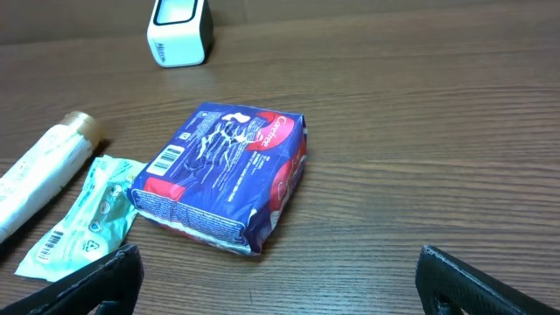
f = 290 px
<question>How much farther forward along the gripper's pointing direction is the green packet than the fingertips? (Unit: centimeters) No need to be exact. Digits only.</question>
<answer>11</answer>
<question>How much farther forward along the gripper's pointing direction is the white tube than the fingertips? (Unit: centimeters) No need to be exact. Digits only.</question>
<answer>18</answer>
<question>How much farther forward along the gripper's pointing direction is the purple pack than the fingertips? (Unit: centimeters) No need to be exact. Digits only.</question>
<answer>11</answer>
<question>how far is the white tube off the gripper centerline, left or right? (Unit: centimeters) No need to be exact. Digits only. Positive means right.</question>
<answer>-24</answer>
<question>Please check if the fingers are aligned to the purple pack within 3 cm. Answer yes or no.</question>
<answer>No.</answer>
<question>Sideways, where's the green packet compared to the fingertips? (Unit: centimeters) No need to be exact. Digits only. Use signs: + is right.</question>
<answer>-16</answer>
